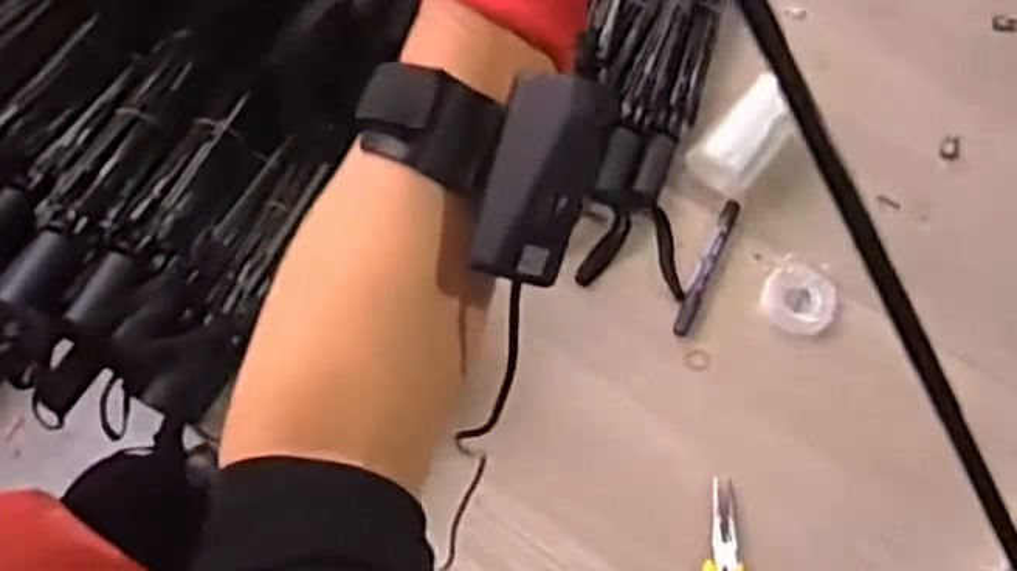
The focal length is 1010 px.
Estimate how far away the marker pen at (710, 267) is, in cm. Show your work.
Edges: (734, 200), (677, 336)
Actual span across the view ~ 12.6 cm
Apparent span = sqrt((734 - 677)**2 + (336 - 200)**2) = 147 px
Depth = focal length * actual span / apparent span = 1010 * 12.6 / 147 = 86.6 cm
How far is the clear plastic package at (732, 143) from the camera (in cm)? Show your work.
Edges: (780, 88), (696, 178)
Actual span across the view ~ 10.5 cm
Apparent span = sqrt((780 - 696)**2 + (178 - 88)**2) = 123 px
Depth = focal length * actual span / apparent span = 1010 * 10.5 / 123 = 86.2 cm
